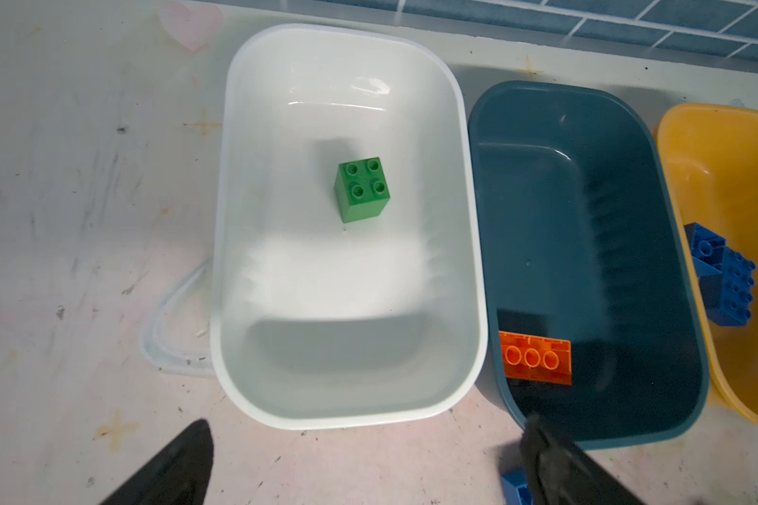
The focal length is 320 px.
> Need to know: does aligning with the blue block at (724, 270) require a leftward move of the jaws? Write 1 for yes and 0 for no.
0
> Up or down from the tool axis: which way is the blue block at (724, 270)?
Down.
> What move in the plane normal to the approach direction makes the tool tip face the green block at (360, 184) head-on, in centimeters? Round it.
Left: 0 cm, up: 2 cm.
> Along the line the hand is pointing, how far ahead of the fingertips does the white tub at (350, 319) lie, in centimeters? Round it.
14 cm.
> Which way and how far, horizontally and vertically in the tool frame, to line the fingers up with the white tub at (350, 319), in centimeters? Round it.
Left: 1 cm, down: 7 cm.
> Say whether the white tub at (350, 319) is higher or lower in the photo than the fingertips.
Higher.
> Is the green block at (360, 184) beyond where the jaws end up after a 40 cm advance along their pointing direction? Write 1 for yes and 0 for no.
0
